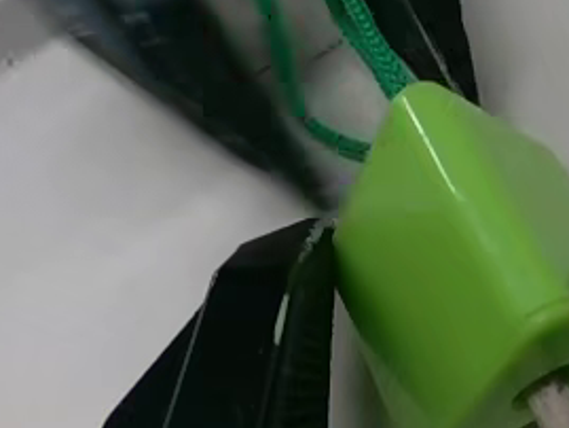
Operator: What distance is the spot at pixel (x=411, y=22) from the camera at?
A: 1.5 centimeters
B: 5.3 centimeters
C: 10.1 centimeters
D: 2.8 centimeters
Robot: C
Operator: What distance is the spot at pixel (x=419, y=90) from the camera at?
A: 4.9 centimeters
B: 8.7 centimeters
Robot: B
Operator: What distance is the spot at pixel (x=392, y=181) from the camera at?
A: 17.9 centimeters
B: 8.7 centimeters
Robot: B
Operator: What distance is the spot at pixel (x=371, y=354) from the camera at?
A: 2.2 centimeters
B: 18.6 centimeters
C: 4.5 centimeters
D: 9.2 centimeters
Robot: D
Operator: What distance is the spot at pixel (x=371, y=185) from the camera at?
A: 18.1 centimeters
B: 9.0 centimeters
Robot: B
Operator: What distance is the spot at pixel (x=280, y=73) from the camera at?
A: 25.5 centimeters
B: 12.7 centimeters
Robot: B
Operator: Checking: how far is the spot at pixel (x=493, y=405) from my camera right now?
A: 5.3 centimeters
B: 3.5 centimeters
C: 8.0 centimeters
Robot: C
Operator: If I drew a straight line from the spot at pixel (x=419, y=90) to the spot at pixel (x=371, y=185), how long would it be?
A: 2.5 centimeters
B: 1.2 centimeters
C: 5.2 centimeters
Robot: B
